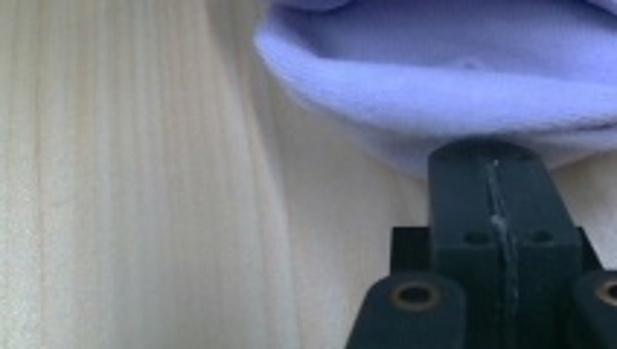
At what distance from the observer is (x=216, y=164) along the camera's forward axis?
130mm

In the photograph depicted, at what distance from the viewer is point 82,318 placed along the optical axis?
0.392 ft

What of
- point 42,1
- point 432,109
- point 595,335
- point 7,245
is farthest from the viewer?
point 42,1

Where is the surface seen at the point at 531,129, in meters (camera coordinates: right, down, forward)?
(0.031, -0.006, 0.085)

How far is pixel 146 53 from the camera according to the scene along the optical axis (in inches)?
5.83

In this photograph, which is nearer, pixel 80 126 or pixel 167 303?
pixel 167 303

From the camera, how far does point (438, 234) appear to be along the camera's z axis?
0.071 m

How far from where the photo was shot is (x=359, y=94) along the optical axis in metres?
0.090

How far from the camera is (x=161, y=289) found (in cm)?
11.9

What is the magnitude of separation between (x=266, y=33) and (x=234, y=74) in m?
0.032

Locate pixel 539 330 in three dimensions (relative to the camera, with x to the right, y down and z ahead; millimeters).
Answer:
(25, 17, 67)

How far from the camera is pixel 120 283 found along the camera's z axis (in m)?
0.121

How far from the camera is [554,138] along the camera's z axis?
0.286 feet

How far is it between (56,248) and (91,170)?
0.017 m

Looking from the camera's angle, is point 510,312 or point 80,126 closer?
point 510,312

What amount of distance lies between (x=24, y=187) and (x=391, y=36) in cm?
7.9
